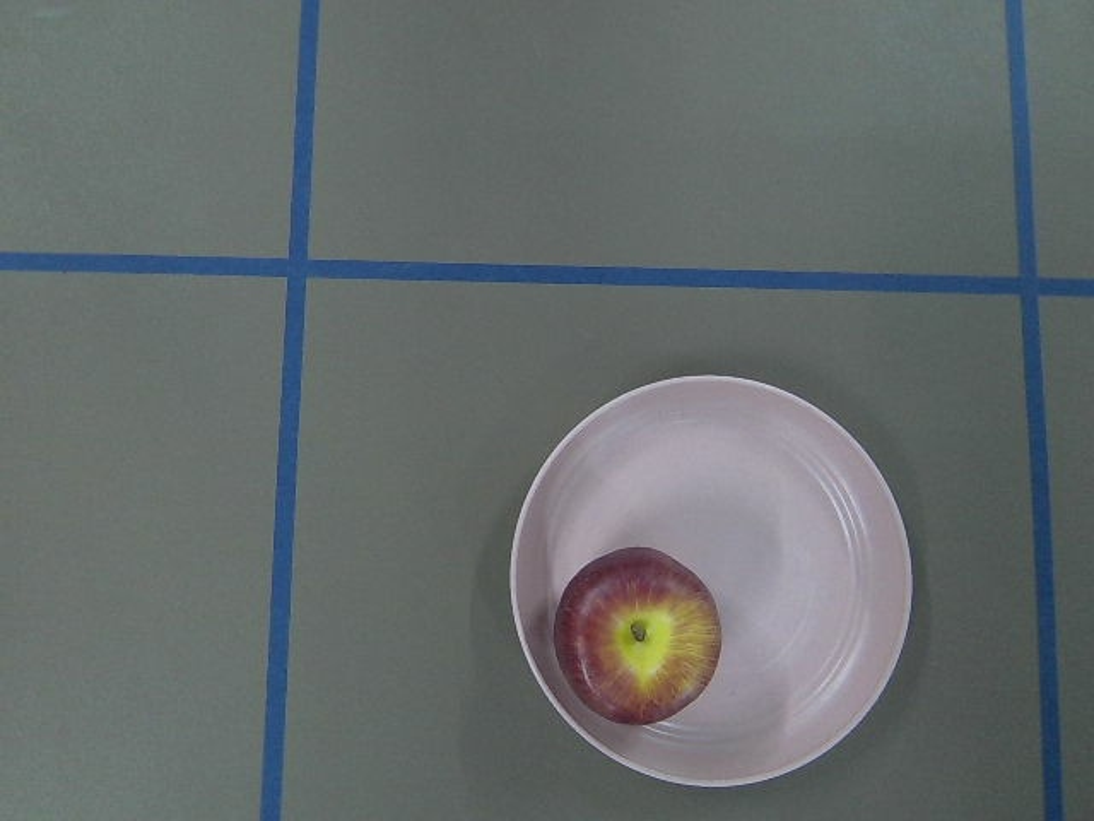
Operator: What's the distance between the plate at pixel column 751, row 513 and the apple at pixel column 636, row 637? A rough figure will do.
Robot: 11 centimetres
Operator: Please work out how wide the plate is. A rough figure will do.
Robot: 20 centimetres
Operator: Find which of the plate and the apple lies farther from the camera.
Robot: The plate
